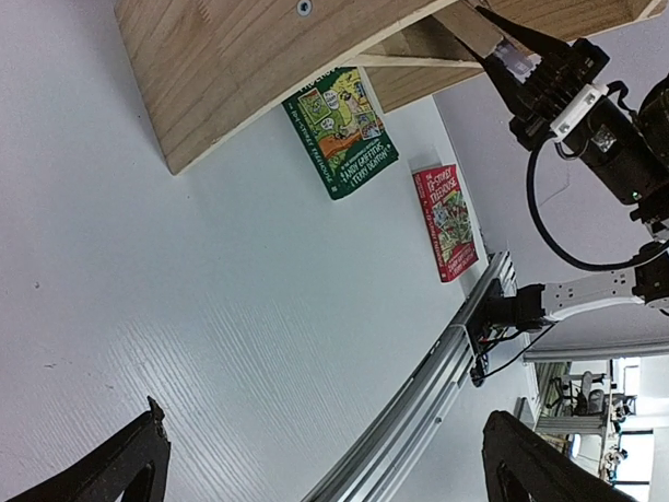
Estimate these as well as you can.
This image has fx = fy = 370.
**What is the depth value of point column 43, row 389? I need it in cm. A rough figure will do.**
Relative to the camera, point column 43, row 389 sits at a depth of 21 centimetres.

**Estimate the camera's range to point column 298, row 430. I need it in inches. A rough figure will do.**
Along the camera's viewing axis, point column 298, row 430 is 15 inches out.

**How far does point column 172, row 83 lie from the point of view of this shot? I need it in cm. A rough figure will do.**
Point column 172, row 83 appears at a camera distance of 26 centimetres.

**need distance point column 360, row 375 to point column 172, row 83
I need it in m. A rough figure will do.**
The estimated distance from point column 172, row 83 to point column 360, row 375 is 0.39 metres.

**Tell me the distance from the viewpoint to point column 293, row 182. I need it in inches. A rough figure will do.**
In camera coordinates, point column 293, row 182 has a depth of 17 inches.

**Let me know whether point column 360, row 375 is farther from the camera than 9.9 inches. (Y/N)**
Y

